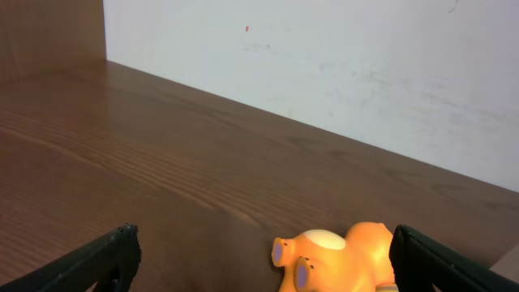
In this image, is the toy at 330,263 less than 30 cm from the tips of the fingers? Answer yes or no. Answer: yes
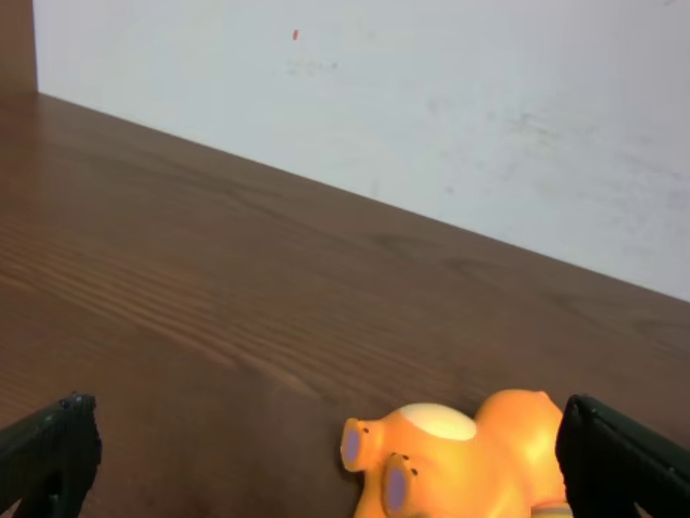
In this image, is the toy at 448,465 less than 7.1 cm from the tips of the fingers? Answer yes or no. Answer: no
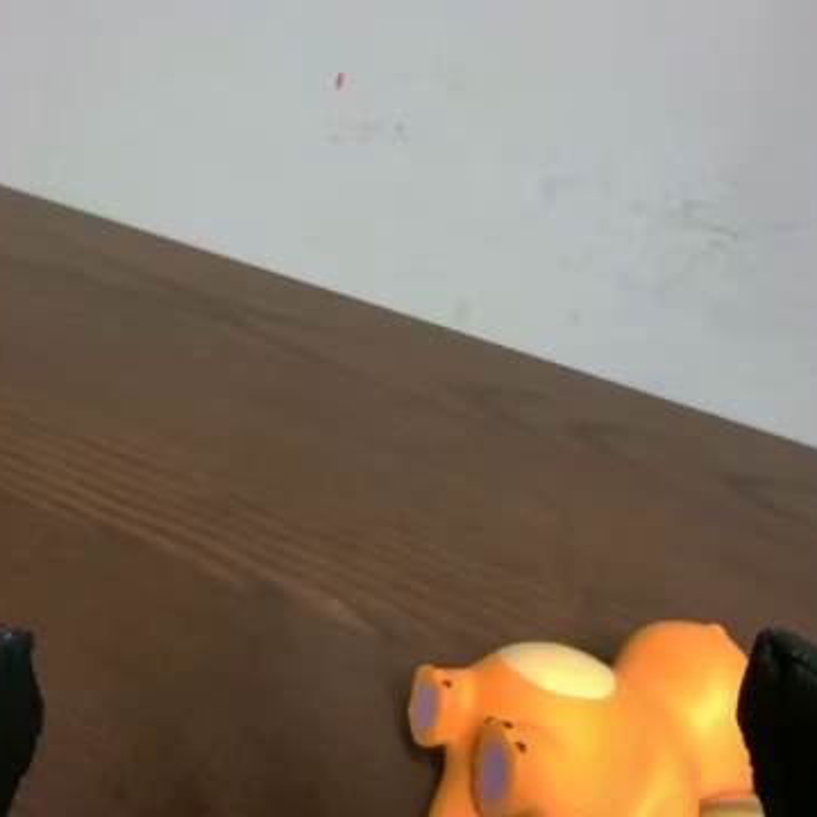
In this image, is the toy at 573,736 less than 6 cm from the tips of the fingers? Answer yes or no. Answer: no
